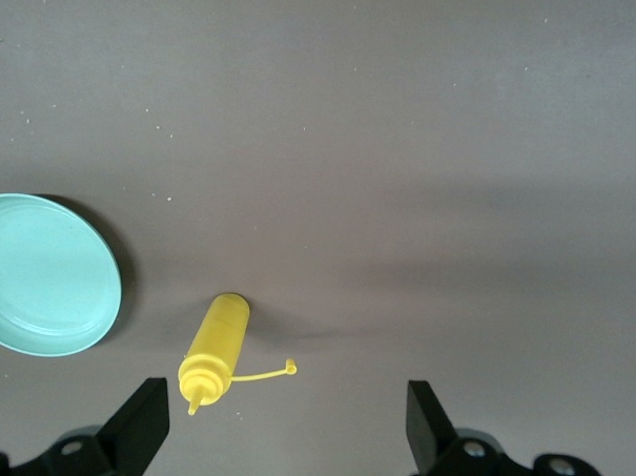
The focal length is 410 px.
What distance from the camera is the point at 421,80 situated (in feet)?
1.359

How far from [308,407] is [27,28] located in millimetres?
528

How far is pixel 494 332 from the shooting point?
497 millimetres

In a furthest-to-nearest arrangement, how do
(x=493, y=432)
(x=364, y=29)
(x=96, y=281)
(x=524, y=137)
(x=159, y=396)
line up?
(x=493, y=432)
(x=96, y=281)
(x=524, y=137)
(x=364, y=29)
(x=159, y=396)

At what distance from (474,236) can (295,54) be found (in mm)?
277

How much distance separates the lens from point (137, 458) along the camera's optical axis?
0.123 m

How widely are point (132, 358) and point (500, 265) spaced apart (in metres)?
0.468

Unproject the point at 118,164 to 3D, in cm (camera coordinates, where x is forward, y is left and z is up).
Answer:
(44.3, 21.8, 8.0)

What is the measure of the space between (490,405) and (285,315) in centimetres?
29.6

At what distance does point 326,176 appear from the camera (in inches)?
17.46

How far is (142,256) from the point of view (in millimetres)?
474

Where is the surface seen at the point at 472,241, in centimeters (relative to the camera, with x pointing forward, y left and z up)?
(46.3, -17.7, -0.4)

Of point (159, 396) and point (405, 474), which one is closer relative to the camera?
point (159, 396)

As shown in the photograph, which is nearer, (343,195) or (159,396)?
(159,396)

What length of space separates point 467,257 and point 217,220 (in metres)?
0.290

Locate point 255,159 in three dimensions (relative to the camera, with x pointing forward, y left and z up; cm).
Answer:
(43.9, 6.7, 8.5)

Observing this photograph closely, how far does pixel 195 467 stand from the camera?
56.6 centimetres

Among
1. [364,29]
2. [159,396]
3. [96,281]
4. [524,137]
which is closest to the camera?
[159,396]

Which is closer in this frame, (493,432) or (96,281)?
(96,281)

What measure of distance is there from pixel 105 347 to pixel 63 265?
0.382ft

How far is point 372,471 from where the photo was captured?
0.563 meters

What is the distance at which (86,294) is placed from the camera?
485 millimetres

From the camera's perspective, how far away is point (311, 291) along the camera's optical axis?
483 mm
